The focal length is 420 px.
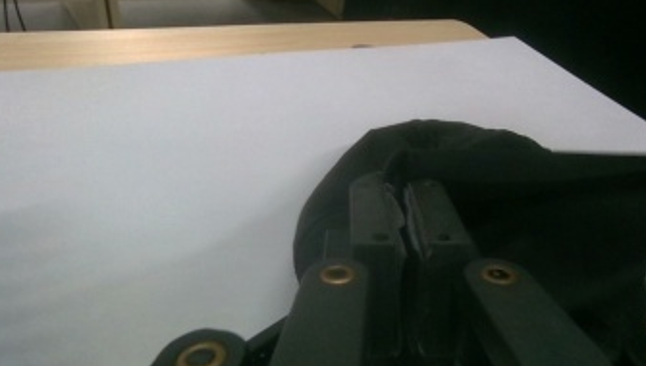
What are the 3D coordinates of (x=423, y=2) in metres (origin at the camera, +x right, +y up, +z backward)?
(0.357, 0.640, -1.458)

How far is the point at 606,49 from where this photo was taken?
81.0 cm

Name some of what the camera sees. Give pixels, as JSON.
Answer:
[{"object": "black cloth", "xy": [484, 183]}]

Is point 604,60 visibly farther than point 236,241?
Yes

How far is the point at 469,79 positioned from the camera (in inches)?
17.87

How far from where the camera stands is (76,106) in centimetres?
29.4

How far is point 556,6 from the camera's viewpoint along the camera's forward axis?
927 mm

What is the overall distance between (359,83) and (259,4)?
1.620m

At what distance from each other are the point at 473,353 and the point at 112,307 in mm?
180

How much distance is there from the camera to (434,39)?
0.577m

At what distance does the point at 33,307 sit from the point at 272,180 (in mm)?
141

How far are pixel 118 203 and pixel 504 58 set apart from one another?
478 mm

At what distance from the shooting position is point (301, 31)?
50.2cm

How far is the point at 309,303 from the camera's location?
6.7cm

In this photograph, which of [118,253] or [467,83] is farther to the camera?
[467,83]

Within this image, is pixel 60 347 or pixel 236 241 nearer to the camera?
pixel 60 347

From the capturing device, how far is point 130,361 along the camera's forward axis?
0.183 meters

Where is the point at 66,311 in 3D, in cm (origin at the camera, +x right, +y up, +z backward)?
(-11.4, -5.7, -19.4)
